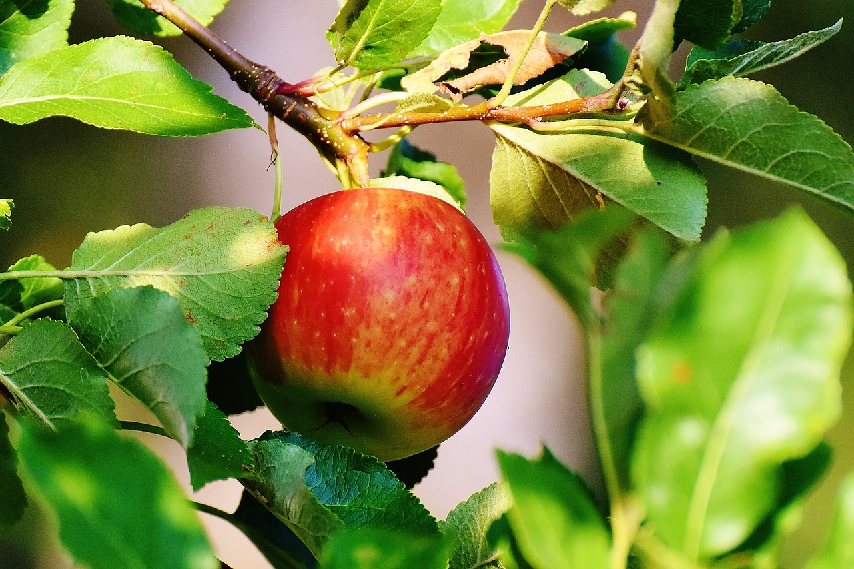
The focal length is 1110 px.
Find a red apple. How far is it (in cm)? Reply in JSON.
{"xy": [381, 321], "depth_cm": 29.2}
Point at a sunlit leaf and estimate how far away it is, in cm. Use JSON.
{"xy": [191, 269], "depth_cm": 27.9}
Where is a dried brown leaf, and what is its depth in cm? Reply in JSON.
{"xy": [498, 69], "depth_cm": 31.6}
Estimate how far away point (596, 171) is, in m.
0.308
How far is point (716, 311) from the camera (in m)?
0.164
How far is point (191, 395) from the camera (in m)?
0.225
